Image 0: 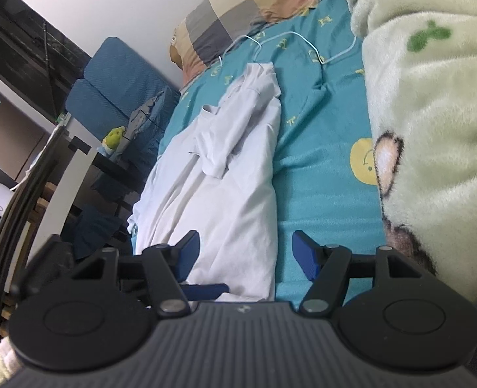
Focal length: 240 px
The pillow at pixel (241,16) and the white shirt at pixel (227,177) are 791 mm apart.
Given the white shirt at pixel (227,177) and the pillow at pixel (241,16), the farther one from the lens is the pillow.
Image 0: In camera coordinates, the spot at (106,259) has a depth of 78 mm.
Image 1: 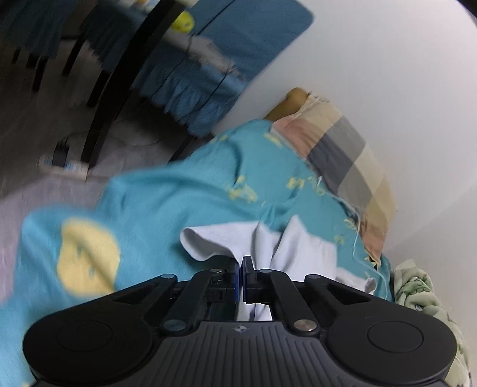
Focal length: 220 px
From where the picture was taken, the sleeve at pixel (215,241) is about 183 mm away.
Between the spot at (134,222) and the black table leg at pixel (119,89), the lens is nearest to the spot at (134,222).
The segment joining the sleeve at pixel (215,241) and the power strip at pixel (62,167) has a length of 596 mm.
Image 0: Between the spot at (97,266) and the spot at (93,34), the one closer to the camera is the spot at (97,266).
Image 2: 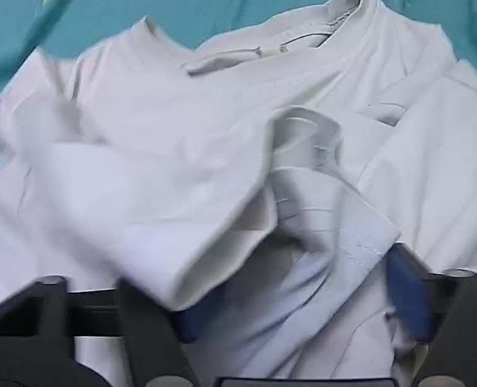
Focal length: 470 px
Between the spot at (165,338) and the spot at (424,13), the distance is 433 mm.
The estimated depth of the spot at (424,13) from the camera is 408 mm.
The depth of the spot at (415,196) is 161 mm.
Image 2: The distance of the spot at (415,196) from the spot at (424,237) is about 16 mm.
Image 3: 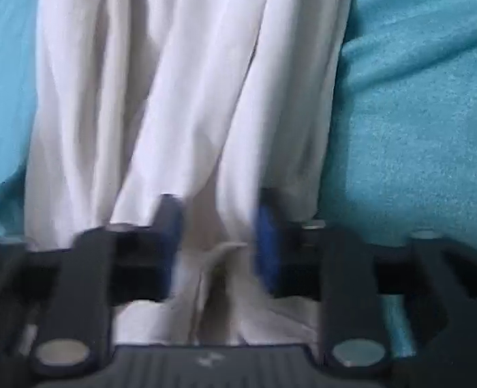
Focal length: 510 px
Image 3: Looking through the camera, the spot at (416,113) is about 159 mm away.
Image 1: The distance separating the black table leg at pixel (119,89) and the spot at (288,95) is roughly 692 mm.
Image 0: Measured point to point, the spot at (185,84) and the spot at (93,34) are 811 mm apart.
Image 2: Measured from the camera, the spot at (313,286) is 130 mm away.
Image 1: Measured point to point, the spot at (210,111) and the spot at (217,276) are 712 mm apart.
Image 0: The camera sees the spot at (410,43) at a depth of 126 mm.
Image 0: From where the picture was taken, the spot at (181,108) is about 845 mm away.
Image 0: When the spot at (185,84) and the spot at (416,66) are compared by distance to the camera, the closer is the spot at (416,66).
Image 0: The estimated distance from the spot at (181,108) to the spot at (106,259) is 854 mm.
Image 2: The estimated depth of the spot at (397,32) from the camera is 293 mm.
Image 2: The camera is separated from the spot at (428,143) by 179 mm.
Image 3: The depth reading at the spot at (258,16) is 164 mm.
